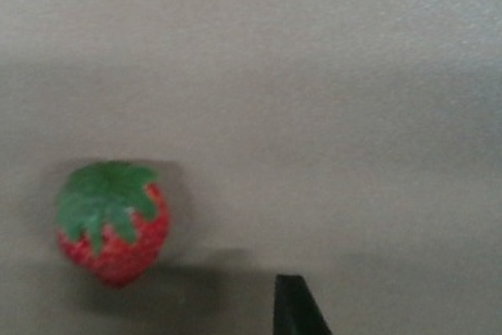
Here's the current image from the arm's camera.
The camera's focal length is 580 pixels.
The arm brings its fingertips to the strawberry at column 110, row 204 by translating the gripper 5 mm to the left, 34 mm up and 8 mm back.
